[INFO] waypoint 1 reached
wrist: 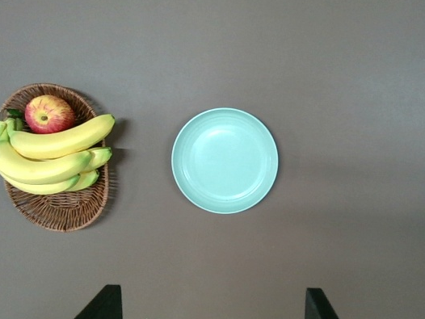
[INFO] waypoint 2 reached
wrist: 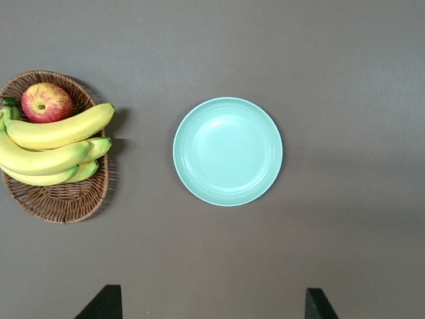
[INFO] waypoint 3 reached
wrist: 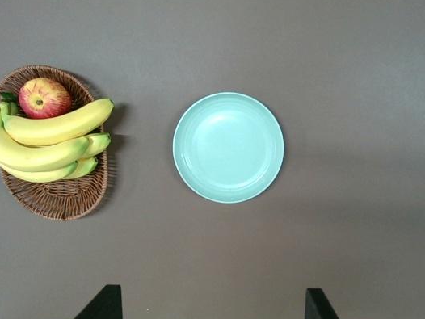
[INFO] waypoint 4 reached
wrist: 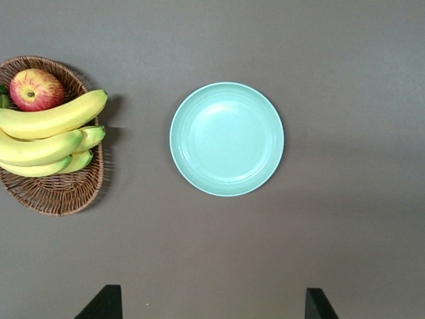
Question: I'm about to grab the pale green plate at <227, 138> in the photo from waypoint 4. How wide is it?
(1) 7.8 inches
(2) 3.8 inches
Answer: (1)

